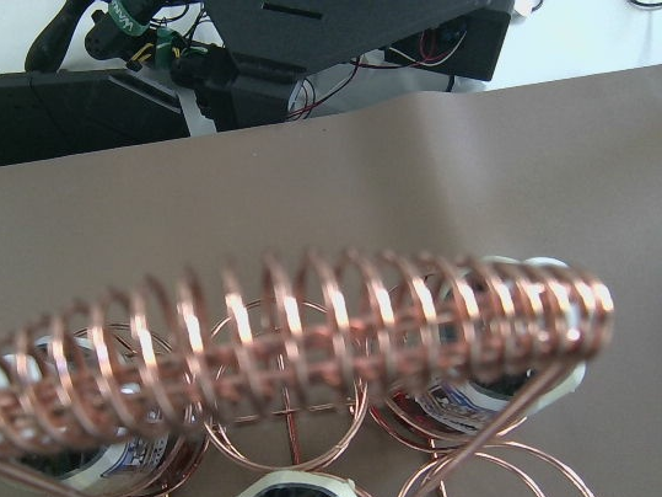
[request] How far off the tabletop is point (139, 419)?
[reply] 32.2 centimetres
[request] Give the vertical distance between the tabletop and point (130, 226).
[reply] 0.0 centimetres
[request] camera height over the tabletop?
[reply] 38.9 centimetres
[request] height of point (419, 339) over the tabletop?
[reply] 32.3 centimetres
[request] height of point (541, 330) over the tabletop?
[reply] 31.9 centimetres
